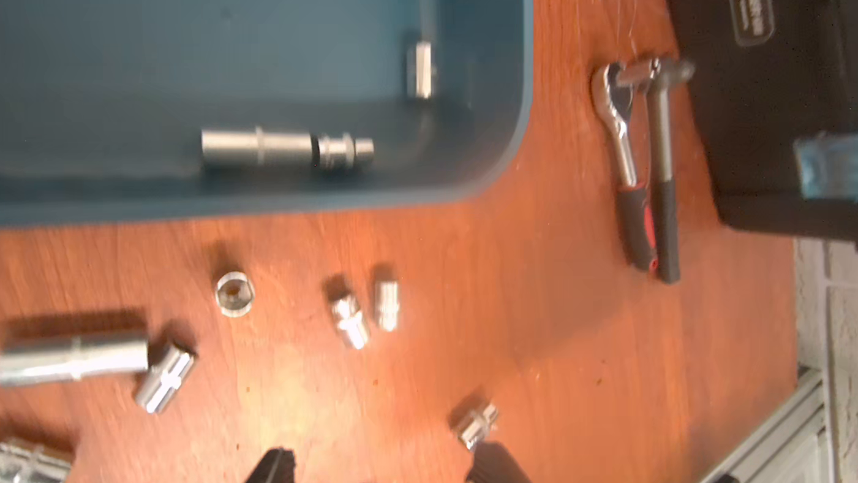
Prompt: How far must the arm move sideways so the gripper is aligned with the shallow teal-blue plastic storage box located at 509,7 (cm)?
Response: Something like 5.5 cm to the right.

Prompt: My hand camera: how far up or down to the shallow teal-blue plastic storage box located at 509,7 from my aim (cm)?
Response: Offset is 8.4 cm up.

Prompt: How far is the shallow teal-blue plastic storage box located at 509,7 in front of your fingers, counting only the direction they point (cm)?
Response: Around 14.7 cm to go.

